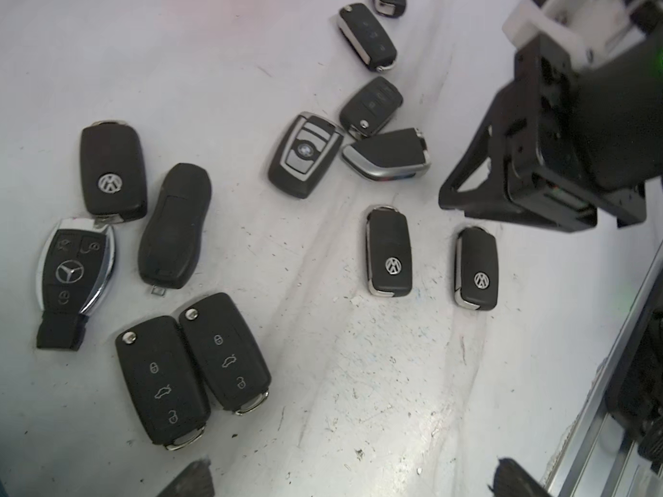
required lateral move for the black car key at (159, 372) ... left
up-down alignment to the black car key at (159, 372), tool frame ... down: 0.029 meters
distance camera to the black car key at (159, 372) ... 0.176 meters
